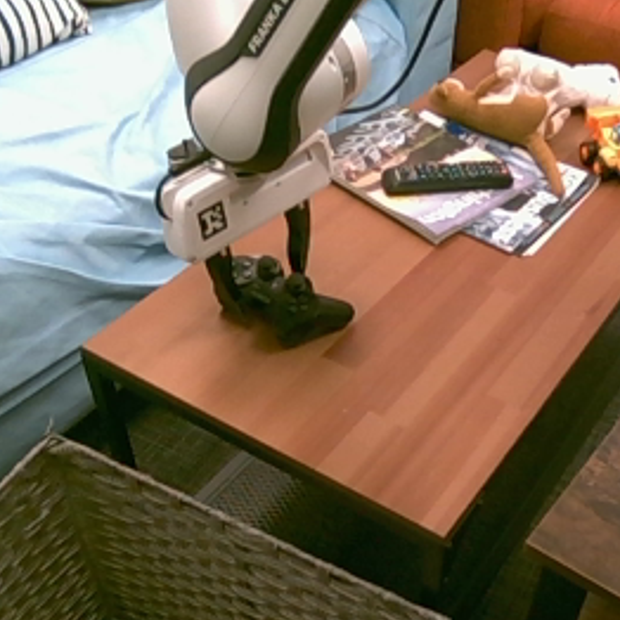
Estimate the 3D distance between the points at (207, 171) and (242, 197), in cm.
4.5
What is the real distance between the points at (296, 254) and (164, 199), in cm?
19.3
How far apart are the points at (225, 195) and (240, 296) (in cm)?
11.9
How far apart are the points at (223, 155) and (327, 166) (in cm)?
24.6
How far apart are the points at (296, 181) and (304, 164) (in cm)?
1.8
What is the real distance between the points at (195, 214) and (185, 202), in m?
0.017
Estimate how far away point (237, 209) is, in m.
0.906
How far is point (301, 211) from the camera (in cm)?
98.7
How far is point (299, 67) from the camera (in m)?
0.678
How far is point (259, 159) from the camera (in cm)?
73.4
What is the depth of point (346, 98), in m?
0.792
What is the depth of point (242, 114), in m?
0.709
